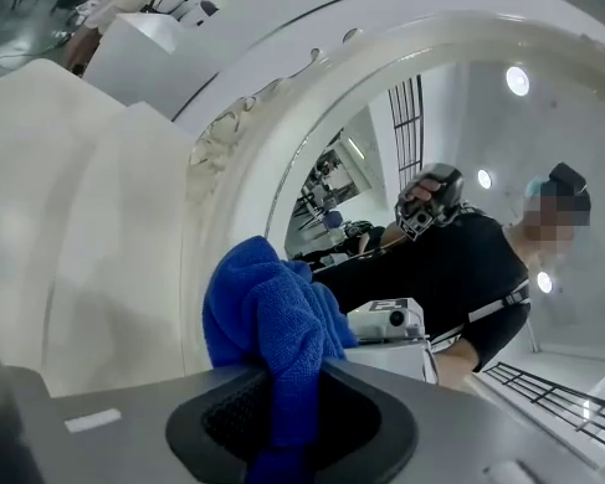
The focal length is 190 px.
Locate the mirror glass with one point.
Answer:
(457,150)

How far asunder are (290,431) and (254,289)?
0.261 ft

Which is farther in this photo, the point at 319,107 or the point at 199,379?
the point at 319,107

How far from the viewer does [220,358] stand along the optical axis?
90 mm

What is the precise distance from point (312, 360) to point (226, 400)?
44 mm

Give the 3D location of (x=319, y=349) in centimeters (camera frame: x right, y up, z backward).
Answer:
(0.9, -5.5, -8.7)

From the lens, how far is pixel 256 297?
0.092m

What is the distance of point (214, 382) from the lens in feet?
0.198

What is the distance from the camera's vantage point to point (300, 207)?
11.988 ft

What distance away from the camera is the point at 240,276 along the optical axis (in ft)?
0.318

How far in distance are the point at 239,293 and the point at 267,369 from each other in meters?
0.042

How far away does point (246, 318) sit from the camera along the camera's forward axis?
0.091m

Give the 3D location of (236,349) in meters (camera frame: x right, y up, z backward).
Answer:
(-0.036, -0.059, -0.090)

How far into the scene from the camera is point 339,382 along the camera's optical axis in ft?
0.229

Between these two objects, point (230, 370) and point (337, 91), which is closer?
point (230, 370)

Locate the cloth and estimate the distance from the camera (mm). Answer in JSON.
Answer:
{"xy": [268, 312], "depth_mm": 89}

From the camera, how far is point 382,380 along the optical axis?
0.218ft

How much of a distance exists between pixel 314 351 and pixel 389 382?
0.038 m
